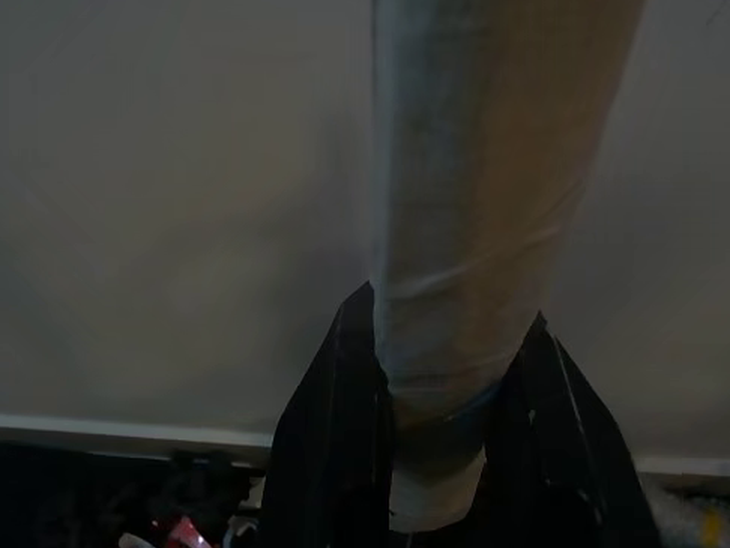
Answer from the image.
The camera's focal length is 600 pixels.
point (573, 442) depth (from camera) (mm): 66
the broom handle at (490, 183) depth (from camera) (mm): 57
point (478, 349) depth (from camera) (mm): 70
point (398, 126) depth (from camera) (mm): 58
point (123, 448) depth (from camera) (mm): 614
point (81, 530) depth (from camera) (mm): 580
